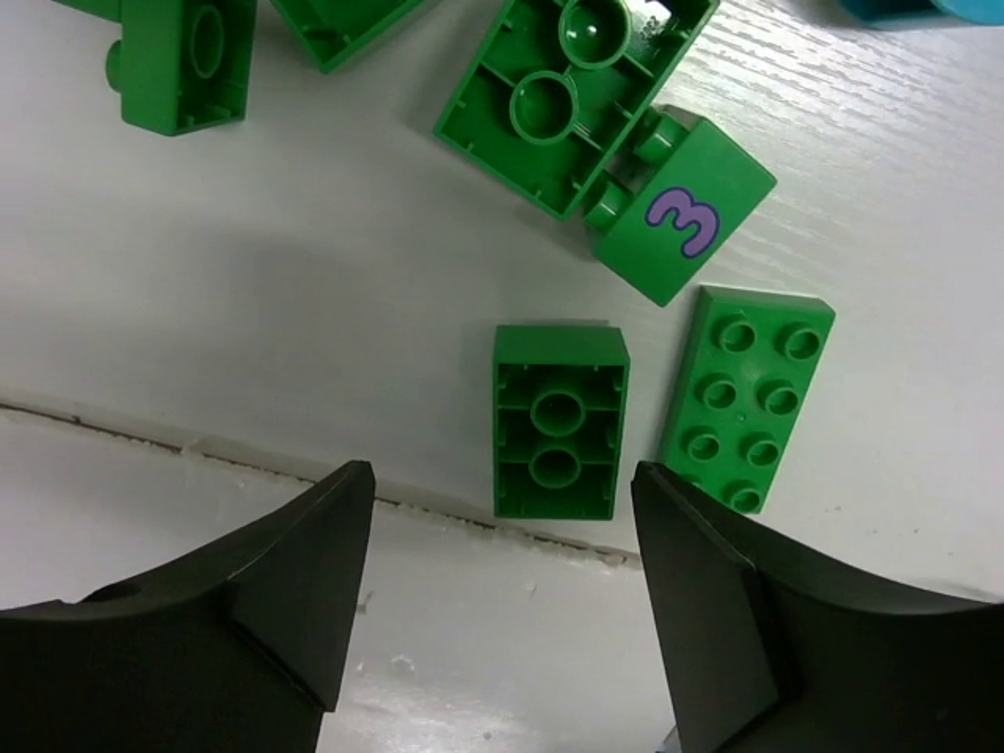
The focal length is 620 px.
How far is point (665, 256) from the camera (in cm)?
11.9
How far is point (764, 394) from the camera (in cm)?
15.4
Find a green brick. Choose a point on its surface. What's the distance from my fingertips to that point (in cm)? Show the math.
Where the fingertips would meet: pixel (501, 473), depth ≈ 14.9 cm
Green brick: pixel (559, 383), depth ≈ 14.5 cm
Ahead = object depth - fingertip depth = 14.5 - 14.9 = -0.4 cm
Right of the fingertips ≈ 1.4 cm
Down from the fingertips ≈ -2.2 cm
Distance = √(ahead² + right² + down²) = √((-0.4)² + 1.4² + (-2.2)²) = 2.6 cm
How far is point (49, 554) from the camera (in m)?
0.197
